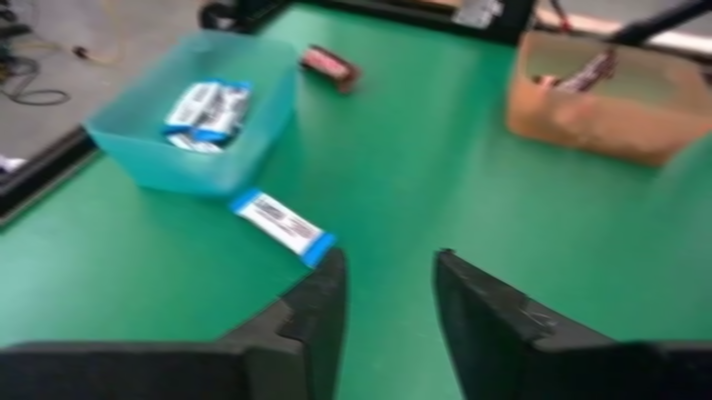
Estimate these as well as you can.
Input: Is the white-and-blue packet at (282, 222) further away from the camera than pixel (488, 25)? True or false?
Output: false
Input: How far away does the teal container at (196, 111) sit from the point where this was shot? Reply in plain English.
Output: 37.2 centimeters, roughly.
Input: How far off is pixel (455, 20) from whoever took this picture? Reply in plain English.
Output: It's about 55.2 centimeters away.
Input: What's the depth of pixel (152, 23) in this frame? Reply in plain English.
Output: It's roughly 241.4 centimeters from the lens.
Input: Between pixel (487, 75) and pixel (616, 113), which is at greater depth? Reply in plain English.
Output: My answer is pixel (487, 75).
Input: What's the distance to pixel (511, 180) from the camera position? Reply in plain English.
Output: I'd estimate 35.5 centimeters.
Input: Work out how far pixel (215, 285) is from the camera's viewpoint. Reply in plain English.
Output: The camera is 27.0 centimeters from pixel (215, 285).
